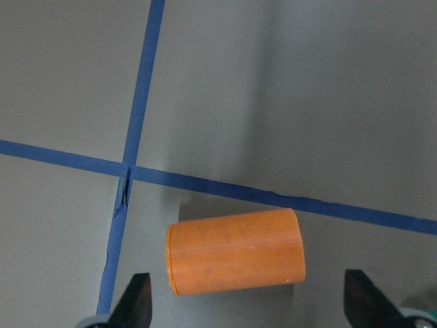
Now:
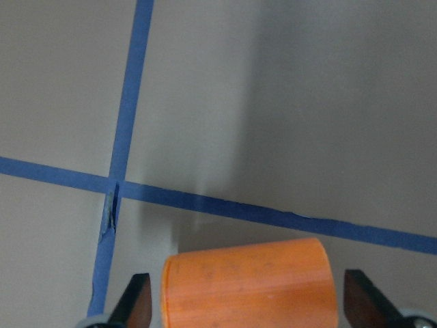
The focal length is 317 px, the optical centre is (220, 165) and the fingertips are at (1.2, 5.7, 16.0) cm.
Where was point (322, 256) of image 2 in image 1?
[293, 220]
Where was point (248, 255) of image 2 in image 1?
[235, 218]
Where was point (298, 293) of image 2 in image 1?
[274, 247]
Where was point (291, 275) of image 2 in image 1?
[269, 233]
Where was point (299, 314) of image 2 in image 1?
[275, 264]
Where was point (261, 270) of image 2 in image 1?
[245, 229]
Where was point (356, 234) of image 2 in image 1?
[325, 209]
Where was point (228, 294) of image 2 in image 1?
[218, 246]
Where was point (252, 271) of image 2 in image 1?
[238, 229]
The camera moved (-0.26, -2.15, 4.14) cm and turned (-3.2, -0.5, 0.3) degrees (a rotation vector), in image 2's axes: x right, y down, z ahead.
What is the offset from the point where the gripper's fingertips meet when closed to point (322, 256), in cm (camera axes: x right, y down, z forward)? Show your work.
Same point in image 1: (293, 220)
Lens distortion: small
With the camera's turn undone = (293, 220) rotated by (3.2, 0.5, -0.3) degrees = (296, 202)
Shift in y = 202 - 256 = -54 px
Pixels from centre = 202 - 165 = 37 px
Depth = (focal length * move down - pixels from centre * move ahead) / shift = (317 * (-2.15) - 37 * 4.14) / (-54) = (-681.55 - 153.18) / (-54) = -834.73 / (-54) = 15.5 cm
Right of the camera = (x - centre x) * depth / focal length = (322 - 220) * 15.5 / 317 = 5.0 cm
Down from the camera = (y - centre y) * depth / focal length = (256 - 165) * 15.5 / 317 = 4.4 cm
Offset = (right, down, depth) - fingertips = (5.0, 4.4, 15.5) - (1.2, 5.7, 16.0) = (3.8, -1.3, -0.5) cm
Between the fingers? maybe
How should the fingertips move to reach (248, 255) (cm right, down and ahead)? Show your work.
Same point in image 1: (235, 218)
Lens distortion: small
With the camera's turn undone = (235, 218) rotated by (3.2, 0.5, -0.3) degrees = (238, 200)
Shift in y = 200 - 255 = -55 px
Pixels from centre = 200 - 165 = 35 px
Depth = (focal length * move down - pixels from centre * move ahead) / shift = (317 * (-2.15) - 35 * 4.14) / (-55) = (-681.55 - 144.9) / (-55) = -826.45 / (-55) = 15.0 cm
Right of the camera = (x - centre x) * depth / focal length = (248 - 220) * 15.0 / 317 = 1.3 cm
Down from the camera = (y - centre y) * depth / focal length = (255 - 165) * 15.0 / 317 = 4.3 cm
Offset = (right, down, depth) - fingertips = (1.3, 4.3, 15.0) - (1.2, 5.7, 16.0) = (0.1, -1.4, -1.0) cm
Between the fingers? maybe
